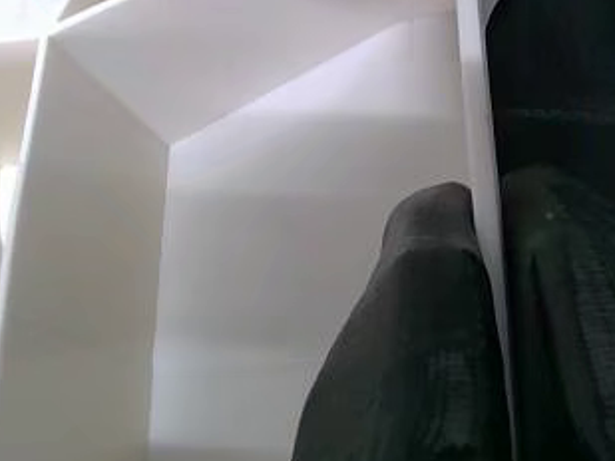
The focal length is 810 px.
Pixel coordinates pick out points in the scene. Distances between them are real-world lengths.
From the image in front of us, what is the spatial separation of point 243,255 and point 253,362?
19 mm

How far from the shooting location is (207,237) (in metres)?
0.146

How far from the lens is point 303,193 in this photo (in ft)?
0.467

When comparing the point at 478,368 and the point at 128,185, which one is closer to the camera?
the point at 478,368

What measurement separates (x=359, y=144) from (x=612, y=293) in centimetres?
8.2

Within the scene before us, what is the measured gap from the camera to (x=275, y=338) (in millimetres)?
135

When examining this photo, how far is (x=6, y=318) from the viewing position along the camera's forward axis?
0.117 meters

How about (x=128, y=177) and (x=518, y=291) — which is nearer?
(x=518, y=291)

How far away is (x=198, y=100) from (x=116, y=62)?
0.016 meters

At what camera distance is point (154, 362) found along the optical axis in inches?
5.57

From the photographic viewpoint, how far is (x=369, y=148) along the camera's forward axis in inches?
5.55

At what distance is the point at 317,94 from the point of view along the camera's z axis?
0.147 m

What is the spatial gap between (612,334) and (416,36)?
0.302 ft

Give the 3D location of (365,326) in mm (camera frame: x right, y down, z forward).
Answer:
(5, 8, 70)

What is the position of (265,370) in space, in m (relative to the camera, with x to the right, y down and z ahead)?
(-0.006, 0.022, 0.133)

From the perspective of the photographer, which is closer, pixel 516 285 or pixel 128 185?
pixel 516 285

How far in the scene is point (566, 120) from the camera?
12.8 centimetres

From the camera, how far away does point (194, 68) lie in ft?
0.465

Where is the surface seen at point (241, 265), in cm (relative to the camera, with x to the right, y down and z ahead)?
(-1.1, 0.6, 14.1)

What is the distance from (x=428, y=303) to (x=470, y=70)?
0.036 m
